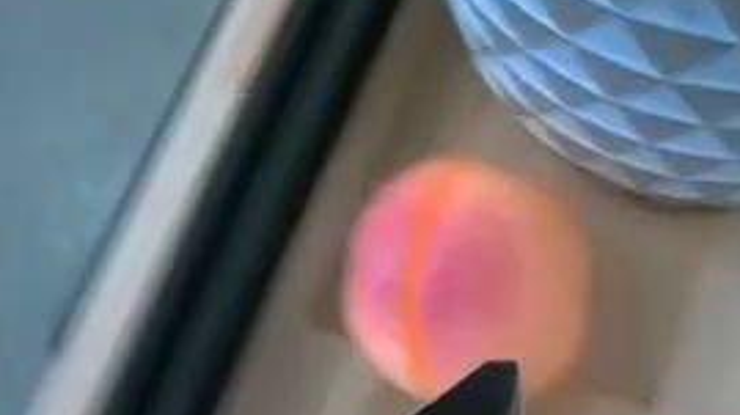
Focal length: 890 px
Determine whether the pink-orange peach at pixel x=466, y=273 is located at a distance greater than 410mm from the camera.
No.
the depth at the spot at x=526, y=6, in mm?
Approximately 141mm.
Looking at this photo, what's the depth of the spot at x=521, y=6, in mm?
Approximately 143mm.
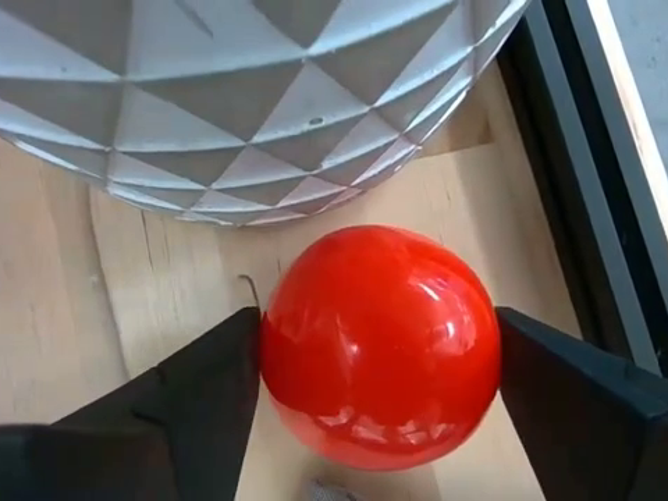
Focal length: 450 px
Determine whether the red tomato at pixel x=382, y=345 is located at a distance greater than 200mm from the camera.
No.
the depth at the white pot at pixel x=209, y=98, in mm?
Approximately 49mm.
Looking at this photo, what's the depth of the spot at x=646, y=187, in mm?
Approximately 125mm.
